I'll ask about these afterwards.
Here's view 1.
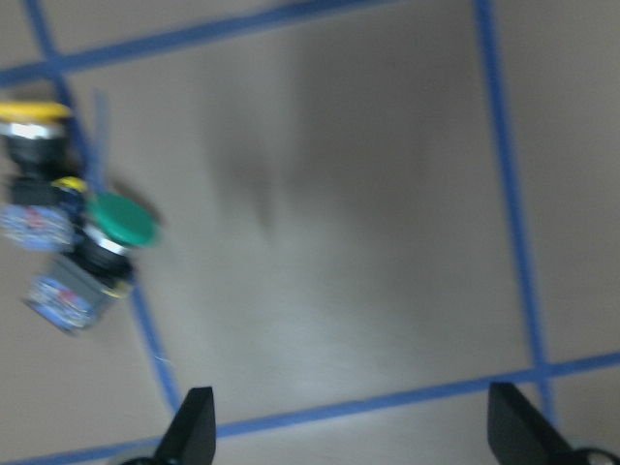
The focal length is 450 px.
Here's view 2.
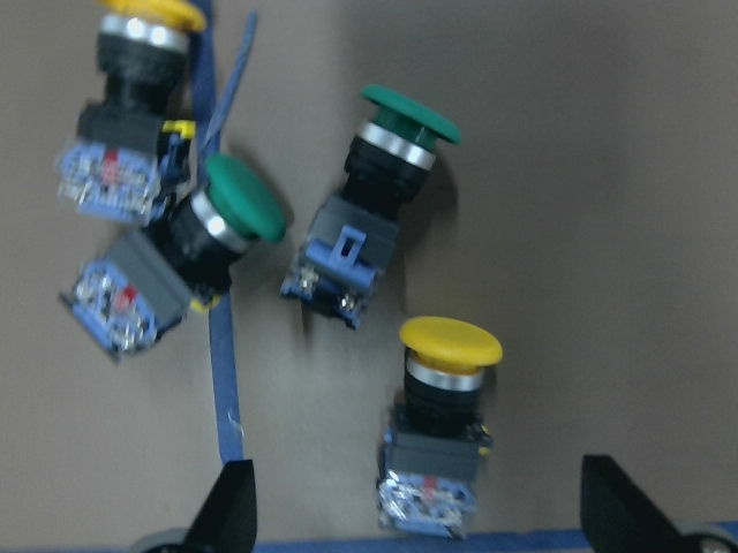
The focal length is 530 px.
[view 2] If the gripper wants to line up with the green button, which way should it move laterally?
Left.
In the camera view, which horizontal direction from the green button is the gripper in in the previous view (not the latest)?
Right.
